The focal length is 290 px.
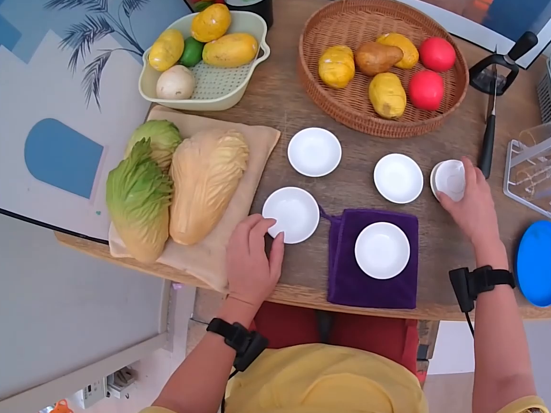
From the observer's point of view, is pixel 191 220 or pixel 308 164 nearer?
pixel 191 220

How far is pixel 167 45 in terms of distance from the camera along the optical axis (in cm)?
45.3

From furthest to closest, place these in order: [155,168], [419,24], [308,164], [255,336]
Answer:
[419,24] → [308,164] → [255,336] → [155,168]

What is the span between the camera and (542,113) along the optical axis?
0.445m

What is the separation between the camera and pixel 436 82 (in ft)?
1.374

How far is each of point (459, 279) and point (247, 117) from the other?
444mm

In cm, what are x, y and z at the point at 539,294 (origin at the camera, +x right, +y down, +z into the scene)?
(50.4, 17.4, 37.7)

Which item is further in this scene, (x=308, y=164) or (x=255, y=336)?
(x=308, y=164)

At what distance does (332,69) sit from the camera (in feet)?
1.502

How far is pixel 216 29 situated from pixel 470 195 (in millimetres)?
515

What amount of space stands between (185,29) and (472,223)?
0.616 m

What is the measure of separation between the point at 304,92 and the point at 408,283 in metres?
0.381

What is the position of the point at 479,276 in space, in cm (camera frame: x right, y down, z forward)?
(27.3, 9.7, 32.0)

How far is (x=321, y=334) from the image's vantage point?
546 millimetres

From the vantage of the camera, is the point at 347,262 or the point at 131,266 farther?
the point at 131,266

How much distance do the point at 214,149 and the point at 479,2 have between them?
623 millimetres

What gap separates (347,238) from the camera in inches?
17.12

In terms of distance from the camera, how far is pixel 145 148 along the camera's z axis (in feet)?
1.233

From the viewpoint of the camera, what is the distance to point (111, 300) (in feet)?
2.605

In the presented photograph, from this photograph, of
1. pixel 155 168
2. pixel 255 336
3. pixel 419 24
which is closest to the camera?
pixel 155 168

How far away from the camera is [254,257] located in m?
0.387

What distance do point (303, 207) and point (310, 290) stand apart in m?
0.129

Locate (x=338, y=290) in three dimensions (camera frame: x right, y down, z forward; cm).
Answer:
(9.3, 12.7, 42.2)
